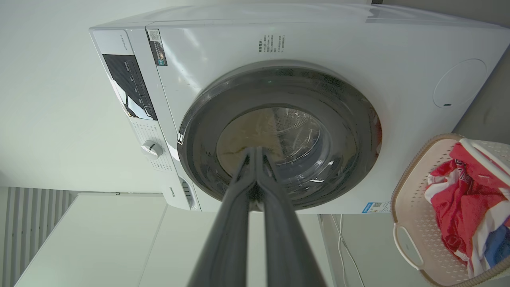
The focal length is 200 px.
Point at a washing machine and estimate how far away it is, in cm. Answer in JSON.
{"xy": [330, 83], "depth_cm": 35.3}
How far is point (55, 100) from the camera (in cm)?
102.9
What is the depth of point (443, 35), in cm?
34.4
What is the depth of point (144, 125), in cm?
49.9
